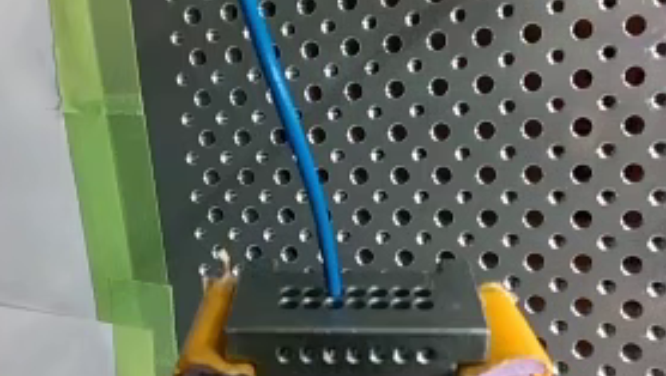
what depth is the surface at column 343, row 22 at
(Unit: meters)
=> 0.33 meters
Tell me the distance between the camera and the surface at column 432, row 166. (Unit: meters)
=> 0.33 meters
camera to the surface at column 298, row 231 distance pls
(Unit: meters)
=> 0.36 meters
If you measured from the camera, would the surface at column 461, row 32 or the surface at column 147, row 37 be closer?
=> the surface at column 461, row 32
Work out how far the surface at column 293, row 199 is from the camera's viewpoint. (Unit: meters)
=> 0.36 meters
Based on this photo, what's the distance between the surface at column 343, row 22 and the surface at column 293, row 199? (Unit: meters)
=> 0.09 meters
Where along the depth axis is the surface at column 221, row 214, counting from the camera? (Unit: meters)
=> 0.38 meters
